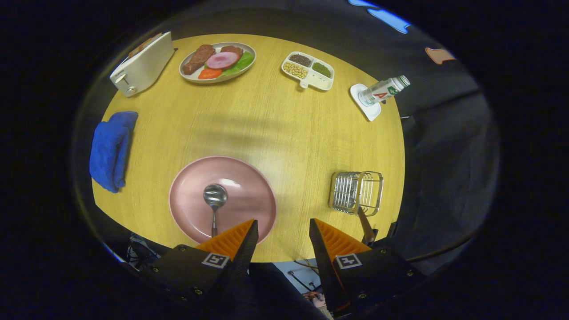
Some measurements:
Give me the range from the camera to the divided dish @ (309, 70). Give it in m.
0.337

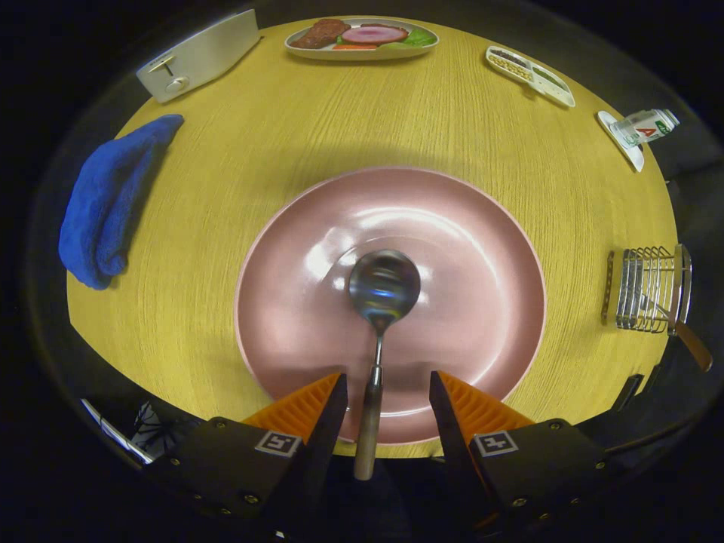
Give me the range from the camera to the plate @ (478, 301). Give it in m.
0.160

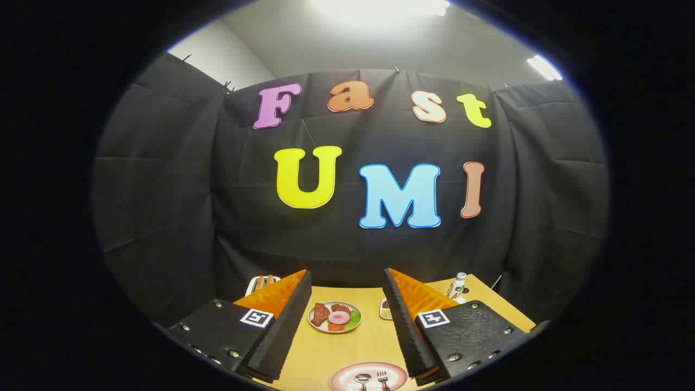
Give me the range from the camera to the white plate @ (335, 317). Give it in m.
0.506

